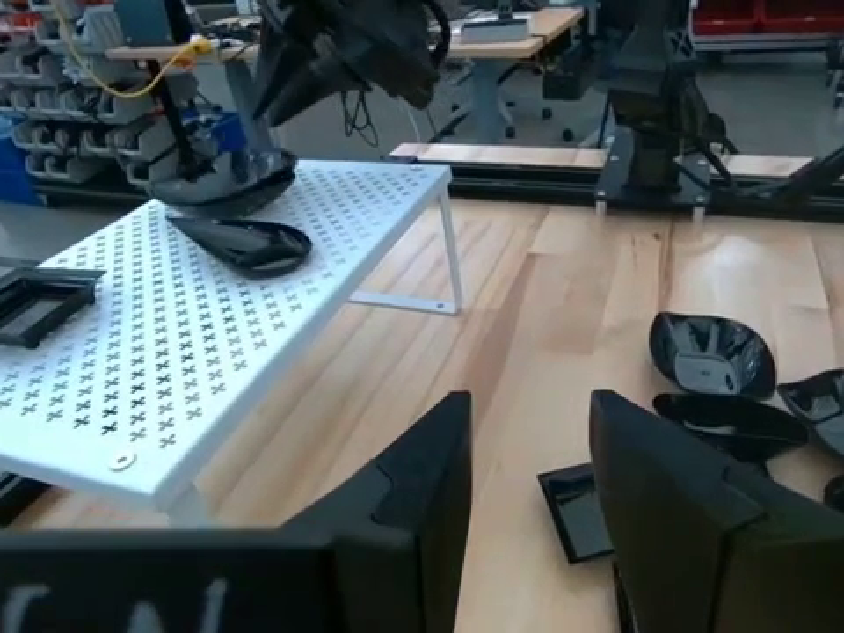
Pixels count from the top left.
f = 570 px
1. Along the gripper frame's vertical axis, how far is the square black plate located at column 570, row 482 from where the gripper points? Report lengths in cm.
Down 15.6 centimetres
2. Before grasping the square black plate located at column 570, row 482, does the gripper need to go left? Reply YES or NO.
NO
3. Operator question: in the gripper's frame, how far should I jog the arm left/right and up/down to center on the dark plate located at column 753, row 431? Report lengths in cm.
Right 15.6 centimetres, then down 12.7 centimetres
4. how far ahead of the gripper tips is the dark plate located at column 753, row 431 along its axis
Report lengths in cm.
21.0 centimetres
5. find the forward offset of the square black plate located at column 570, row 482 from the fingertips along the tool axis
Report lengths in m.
0.199 metres
